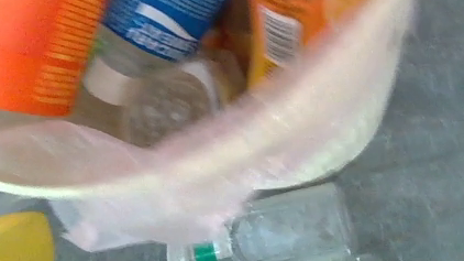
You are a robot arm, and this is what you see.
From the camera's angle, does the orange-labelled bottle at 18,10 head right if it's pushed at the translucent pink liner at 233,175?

Yes

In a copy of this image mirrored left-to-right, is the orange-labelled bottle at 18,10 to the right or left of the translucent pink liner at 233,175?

Right

